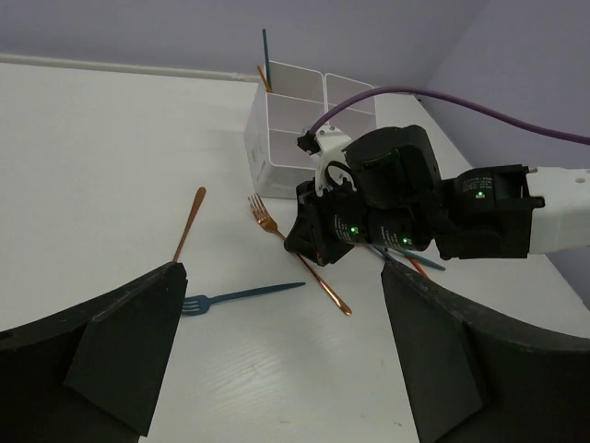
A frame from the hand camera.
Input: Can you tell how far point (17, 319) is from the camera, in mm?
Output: Approximately 340 mm.
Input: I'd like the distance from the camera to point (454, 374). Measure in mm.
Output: Approximately 81 mm.
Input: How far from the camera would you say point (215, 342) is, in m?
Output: Approximately 0.397 m.
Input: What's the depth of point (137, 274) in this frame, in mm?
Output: Approximately 410 mm.
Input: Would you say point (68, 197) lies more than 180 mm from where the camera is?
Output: Yes.
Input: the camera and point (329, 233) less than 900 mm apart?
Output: Yes.
